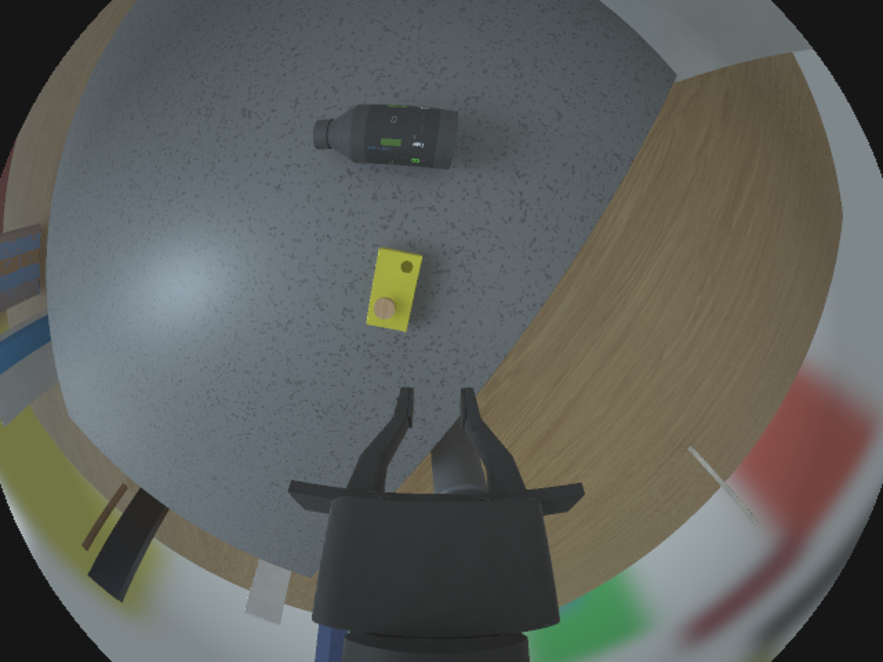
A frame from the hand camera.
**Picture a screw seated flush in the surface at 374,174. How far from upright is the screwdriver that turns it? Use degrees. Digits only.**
0

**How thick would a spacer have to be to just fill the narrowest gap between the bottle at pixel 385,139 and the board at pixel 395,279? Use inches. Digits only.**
3

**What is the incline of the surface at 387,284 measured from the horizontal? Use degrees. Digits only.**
0

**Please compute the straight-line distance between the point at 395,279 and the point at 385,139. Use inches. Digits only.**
5

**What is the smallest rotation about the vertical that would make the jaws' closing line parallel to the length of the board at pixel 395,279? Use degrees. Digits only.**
78

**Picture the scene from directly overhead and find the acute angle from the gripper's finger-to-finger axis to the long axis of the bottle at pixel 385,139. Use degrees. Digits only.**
6

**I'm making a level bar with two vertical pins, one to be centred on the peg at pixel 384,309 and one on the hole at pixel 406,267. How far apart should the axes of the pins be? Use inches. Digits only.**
2

